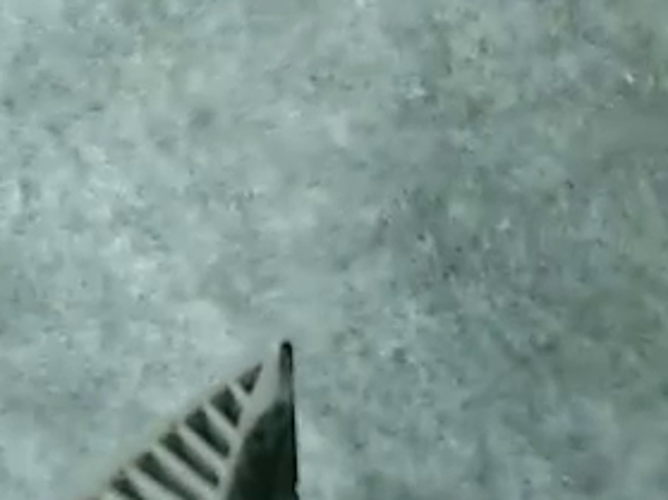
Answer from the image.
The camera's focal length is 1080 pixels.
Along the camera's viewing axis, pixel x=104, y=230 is 203mm out.
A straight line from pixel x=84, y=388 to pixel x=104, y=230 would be 29mm long.
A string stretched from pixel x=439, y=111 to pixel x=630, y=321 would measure 50mm.
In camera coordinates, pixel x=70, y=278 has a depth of 203mm.
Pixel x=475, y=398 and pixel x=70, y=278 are 77mm apart.
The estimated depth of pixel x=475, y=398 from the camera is 186mm.
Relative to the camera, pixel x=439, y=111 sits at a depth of 193mm.
